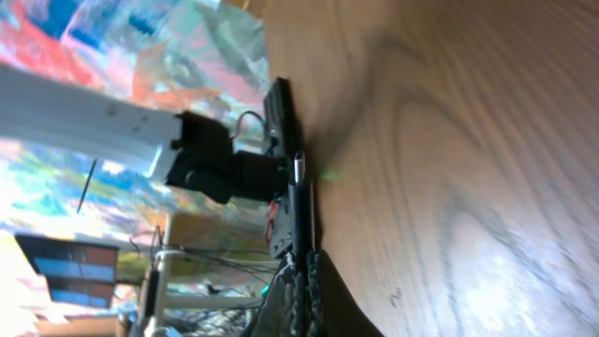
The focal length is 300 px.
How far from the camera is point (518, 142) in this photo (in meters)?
0.183

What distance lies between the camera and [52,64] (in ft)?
2.812

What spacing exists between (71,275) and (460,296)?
190.0cm

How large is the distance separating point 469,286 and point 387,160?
12.4 centimetres

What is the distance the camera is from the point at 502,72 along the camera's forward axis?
0.658ft

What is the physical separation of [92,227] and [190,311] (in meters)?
0.706

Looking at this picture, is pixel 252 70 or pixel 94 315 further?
pixel 94 315

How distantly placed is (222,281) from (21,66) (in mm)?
2090

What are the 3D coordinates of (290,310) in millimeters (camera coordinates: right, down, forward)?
(-1, 30, 64)

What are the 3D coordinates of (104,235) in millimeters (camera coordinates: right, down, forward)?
(-1078, 383, 1688)

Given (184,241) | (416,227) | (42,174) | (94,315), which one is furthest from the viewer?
(94,315)

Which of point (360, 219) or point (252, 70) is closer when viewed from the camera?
point (360, 219)

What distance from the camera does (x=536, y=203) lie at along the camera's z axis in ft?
0.551

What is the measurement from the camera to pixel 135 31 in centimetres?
80.8

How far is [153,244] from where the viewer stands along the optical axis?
176.1cm

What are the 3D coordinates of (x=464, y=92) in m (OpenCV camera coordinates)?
(0.124, -0.055, 0.223)

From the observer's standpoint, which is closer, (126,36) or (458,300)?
(458,300)

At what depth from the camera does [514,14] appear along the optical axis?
0.200 m

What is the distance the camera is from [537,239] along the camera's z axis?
0.164 m

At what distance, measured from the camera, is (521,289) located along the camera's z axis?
16.6 centimetres

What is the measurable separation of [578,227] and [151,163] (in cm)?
33.3

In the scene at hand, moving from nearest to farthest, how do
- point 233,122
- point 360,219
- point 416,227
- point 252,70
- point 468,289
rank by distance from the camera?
1. point 468,289
2. point 416,227
3. point 360,219
4. point 252,70
5. point 233,122

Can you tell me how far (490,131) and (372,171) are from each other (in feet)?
0.373
